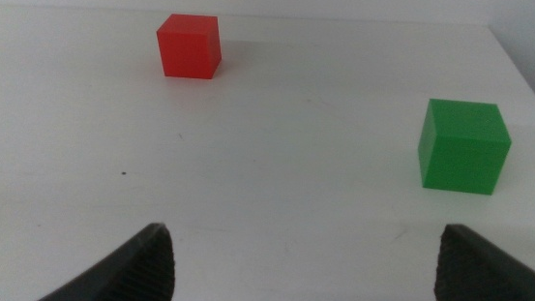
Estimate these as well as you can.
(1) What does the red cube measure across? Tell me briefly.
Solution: It measures about 6.7 cm.
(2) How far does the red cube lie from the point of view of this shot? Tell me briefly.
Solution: The red cube sits about 45.6 cm away.
